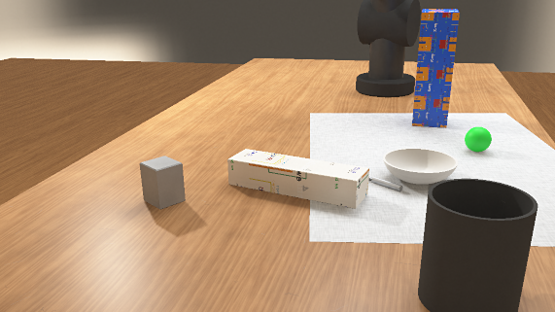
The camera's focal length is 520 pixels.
which one is more distant the bowl @ [420, 164] or the point at [326, 201] Answer: bowl @ [420, 164]
I'd like the distance from the camera to the box @ [299, 177]. I need it in millimetres. Answer: 668
Looking at this photo, what's the depth of the ball @ [477, 139], in millimetres? Answer: 818
Is the point at [280, 283] or is the point at [503, 253] the farther one from the camera? Answer: point at [280, 283]
what is distance of the point at [199, 292] to the camera
I need it in millimetres. Answer: 481
As seen in the photo, which lies farther from the camera: the point at [412, 37] or the point at [476, 186]? Answer: point at [412, 37]
